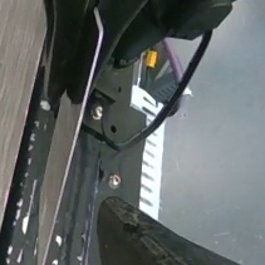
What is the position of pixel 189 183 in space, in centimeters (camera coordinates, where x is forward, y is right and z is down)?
(49.6, 4.5, 4.4)

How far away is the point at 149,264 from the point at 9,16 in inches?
13.62

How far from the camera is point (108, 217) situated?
13.6 centimetres

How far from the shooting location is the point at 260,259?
0.530 m

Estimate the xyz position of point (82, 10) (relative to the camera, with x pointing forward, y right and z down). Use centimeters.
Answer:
(15.9, -1.5, -3.5)

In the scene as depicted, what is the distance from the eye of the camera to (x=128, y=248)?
11.7cm

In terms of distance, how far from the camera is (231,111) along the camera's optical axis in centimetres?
58.6

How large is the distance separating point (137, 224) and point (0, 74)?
29.1 centimetres

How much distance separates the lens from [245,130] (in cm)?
59.3

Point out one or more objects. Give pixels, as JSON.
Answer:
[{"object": "thin whitish credit card", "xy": [69, 148]}]

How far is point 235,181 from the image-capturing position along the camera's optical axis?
546 millimetres

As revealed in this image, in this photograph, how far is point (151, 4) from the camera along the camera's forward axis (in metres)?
0.405

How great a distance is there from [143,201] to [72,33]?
0.295 metres

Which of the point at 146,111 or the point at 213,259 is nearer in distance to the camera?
the point at 213,259

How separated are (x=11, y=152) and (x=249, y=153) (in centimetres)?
28.4

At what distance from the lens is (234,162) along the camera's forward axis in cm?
55.8
